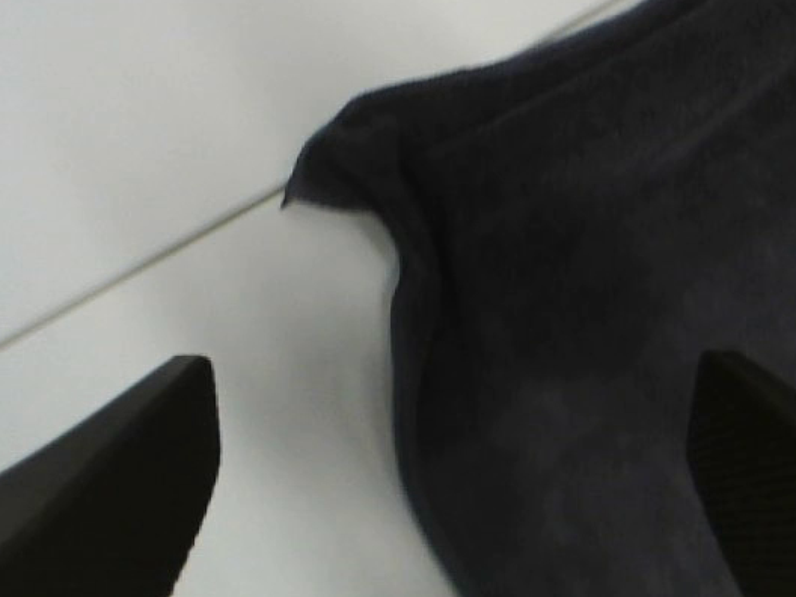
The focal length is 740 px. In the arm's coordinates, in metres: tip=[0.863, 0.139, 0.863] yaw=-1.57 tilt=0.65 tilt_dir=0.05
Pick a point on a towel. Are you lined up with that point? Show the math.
Towel: at (653, 260)
Spot straight below the gripper: (459, 420)
Error right in the image ~ 0.069 m
Error up in the image ~ 0.057 m
Image right, in the arm's axes = (cos(yaw), sin(yaw)) = (cos(-1.57), sin(-1.57)) = (0.001, -1.000)
Image up, in the arm's axes = (-sin(yaw), cos(yaw)) = (1.000, 0.001)
Move = error right * image right + error up * image up = 0.069 * (0.001, -1.000) + 0.057 * (1.000, 0.001) = (0.057, -0.069) m
Target = tip + move = (0.863, 0.139) + (0.057, -0.069) = (0.920, 0.070) m
Distance to move = sqrt(0.057**2 + (-0.069)**2) = 0.089 m
Lined up (within 0.02 m)? 0.089 >= 0.02, so no
